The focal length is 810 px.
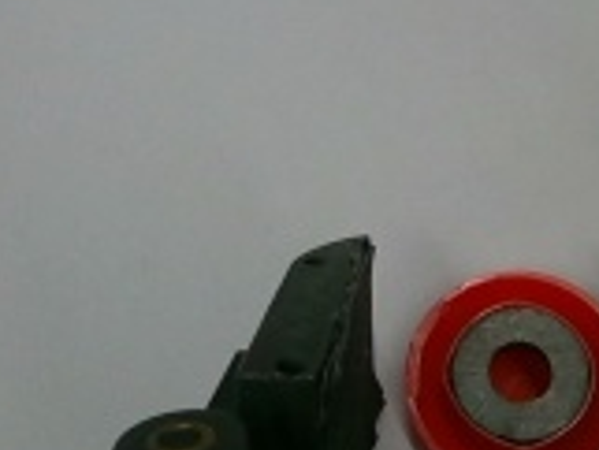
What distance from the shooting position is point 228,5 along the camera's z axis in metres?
0.143

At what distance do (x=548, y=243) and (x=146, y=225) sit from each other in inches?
2.35

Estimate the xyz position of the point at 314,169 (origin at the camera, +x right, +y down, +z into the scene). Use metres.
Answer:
(0.003, -0.008, 0.126)

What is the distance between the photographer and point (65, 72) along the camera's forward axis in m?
0.142

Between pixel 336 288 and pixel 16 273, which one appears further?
pixel 16 273

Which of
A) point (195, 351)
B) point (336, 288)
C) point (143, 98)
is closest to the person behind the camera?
point (336, 288)

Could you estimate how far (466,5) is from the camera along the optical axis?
0.135 meters

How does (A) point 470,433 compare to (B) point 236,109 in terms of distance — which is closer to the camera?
(A) point 470,433

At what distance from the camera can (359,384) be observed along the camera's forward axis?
83 mm

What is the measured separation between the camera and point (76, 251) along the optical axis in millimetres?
127

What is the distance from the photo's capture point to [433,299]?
113 mm

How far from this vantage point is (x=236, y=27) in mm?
141

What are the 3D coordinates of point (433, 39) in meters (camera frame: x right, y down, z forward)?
(0.022, -0.031, 0.133)

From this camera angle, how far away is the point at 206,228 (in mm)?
125

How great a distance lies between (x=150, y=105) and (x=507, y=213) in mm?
60

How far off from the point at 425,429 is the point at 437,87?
0.056 metres

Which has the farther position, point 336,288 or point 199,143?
point 199,143

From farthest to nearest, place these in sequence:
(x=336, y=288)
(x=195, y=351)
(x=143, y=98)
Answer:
(x=143, y=98), (x=195, y=351), (x=336, y=288)

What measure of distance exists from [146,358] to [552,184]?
0.064m

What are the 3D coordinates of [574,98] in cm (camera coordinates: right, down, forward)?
(4.3, -2.0, 12.3)

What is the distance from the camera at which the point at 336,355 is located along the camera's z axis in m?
0.075

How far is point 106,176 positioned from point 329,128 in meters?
0.035
